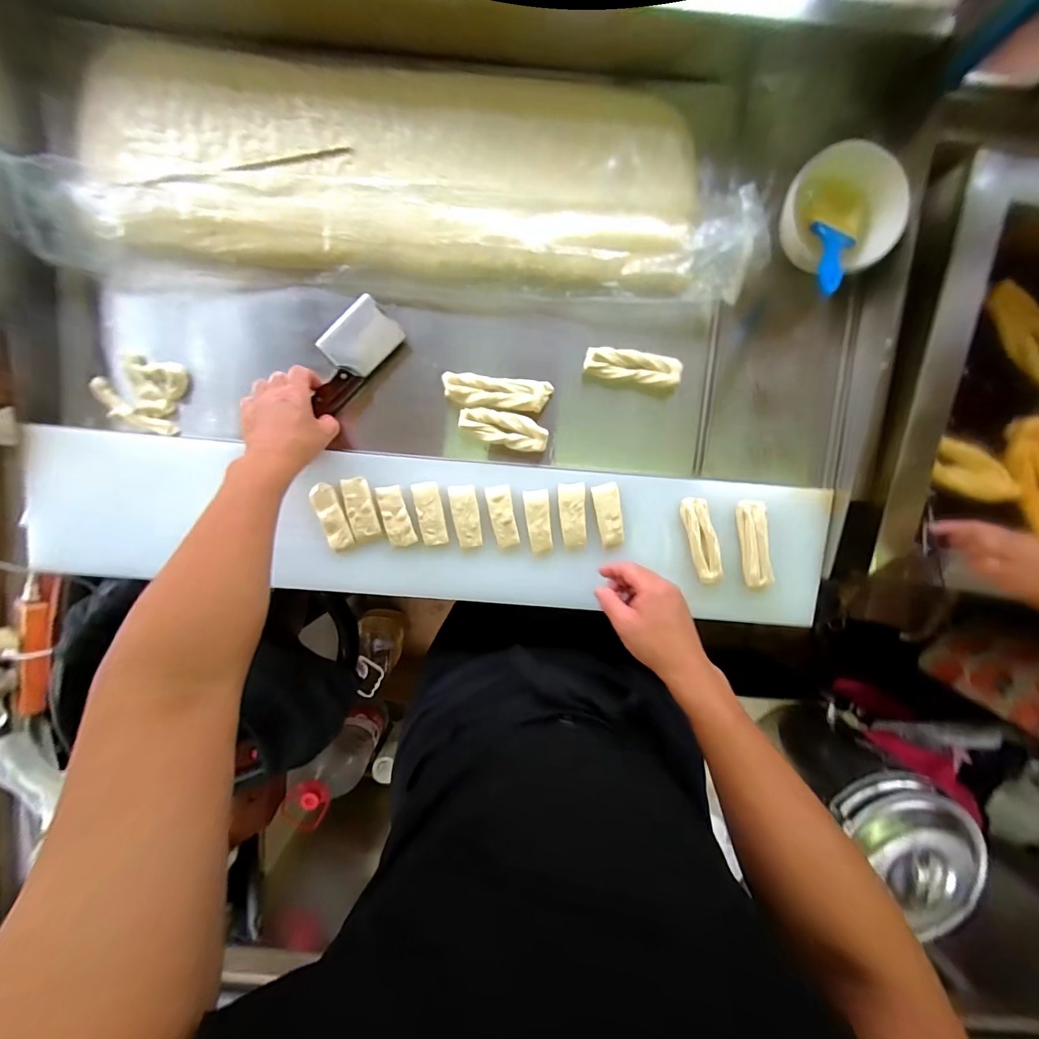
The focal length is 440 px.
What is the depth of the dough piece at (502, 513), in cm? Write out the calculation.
Opposite edges: (496, 486), (508, 548)
True size ≈ 8.2 cm
Size in the image = √((508 - 496)² + (548 - 486)²) = 63 px
Depth = focal length × true size / size in the image = 440 × 8.2 / 63 = 57.3 cm
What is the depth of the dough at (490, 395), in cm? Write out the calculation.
Opposite edges: (442, 383), (553, 394)
True size ≈ 14.0 cm
Size in the image = √((553 - 442)² + (394 - 383)²) = 112 px
Depth = focal length × true size / size in the image = 440 × 14.0 / 112 = 55.0 cm
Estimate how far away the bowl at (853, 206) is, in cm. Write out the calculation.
Opposite edges: (849, 139), (849, 275)
True size ≈ 15.5 cm
Size in the image = 275 - 139 = 136 px
Depth = focal length × true size / size in the image = 440 × 15.5 / 136 = 50.1 cm
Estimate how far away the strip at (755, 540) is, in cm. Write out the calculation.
Opposite edges: (749, 500), (760, 590)
True size ≈ 11.7 cm
Size in the image = √((760 - 749)² + (590 - 500)²) = 91 px
Depth = focal length × true size / size in the image = 440 × 11.7 / 91 = 56.6 cm
